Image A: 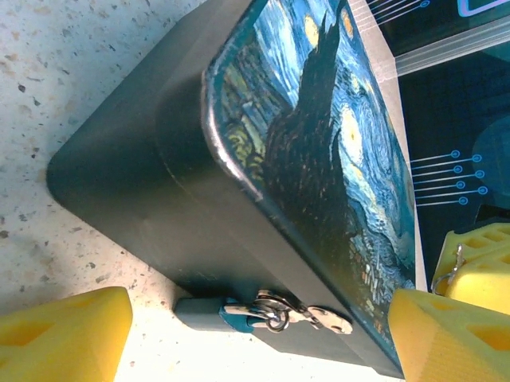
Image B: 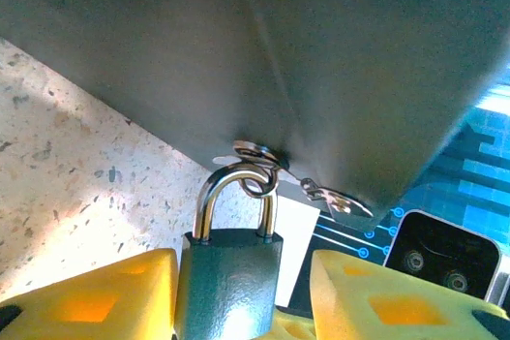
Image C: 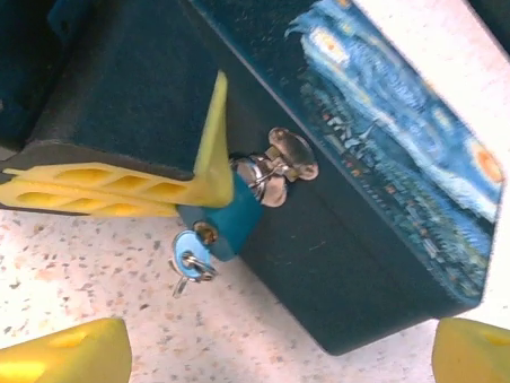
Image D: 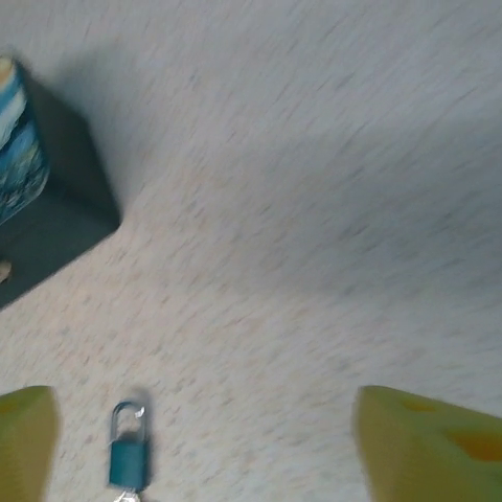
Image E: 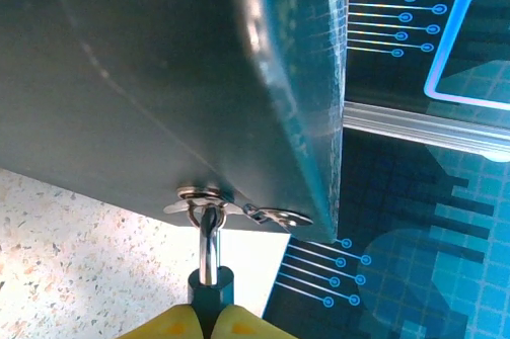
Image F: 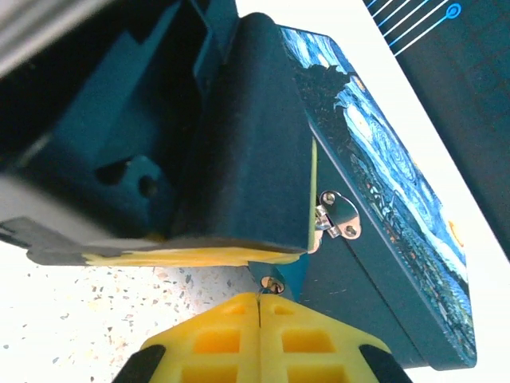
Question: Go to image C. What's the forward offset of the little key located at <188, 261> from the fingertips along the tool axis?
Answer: 3.7 centimeters.

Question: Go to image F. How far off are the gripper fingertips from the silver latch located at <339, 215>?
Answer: 5.6 centimeters.

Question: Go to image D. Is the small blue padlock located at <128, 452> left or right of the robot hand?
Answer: Left.

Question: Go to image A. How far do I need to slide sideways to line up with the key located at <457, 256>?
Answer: 9.3 centimeters to the right.

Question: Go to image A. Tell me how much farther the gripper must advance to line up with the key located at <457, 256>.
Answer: 4.8 centimeters.

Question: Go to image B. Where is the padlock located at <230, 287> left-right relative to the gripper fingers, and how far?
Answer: 0.3 centimeters to the left.

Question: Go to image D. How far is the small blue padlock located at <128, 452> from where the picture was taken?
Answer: 23.4 centimeters.

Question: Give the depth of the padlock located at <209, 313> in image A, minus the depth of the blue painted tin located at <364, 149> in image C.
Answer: -5.2 centimeters.

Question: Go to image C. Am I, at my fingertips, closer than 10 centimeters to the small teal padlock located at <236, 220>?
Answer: Yep.

